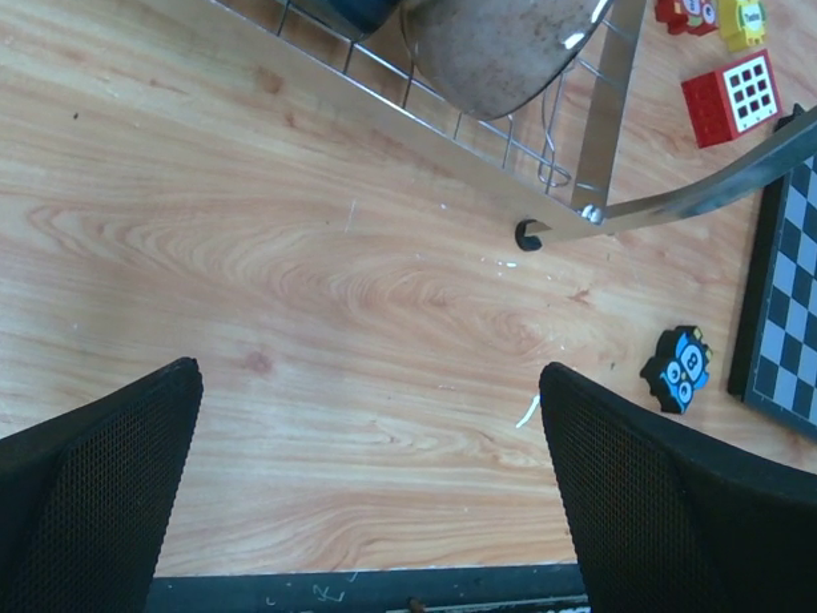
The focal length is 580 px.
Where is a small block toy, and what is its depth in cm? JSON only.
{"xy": [675, 372], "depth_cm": 47.3}
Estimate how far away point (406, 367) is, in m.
0.37
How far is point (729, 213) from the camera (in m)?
0.55
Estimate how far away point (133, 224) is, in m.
0.29
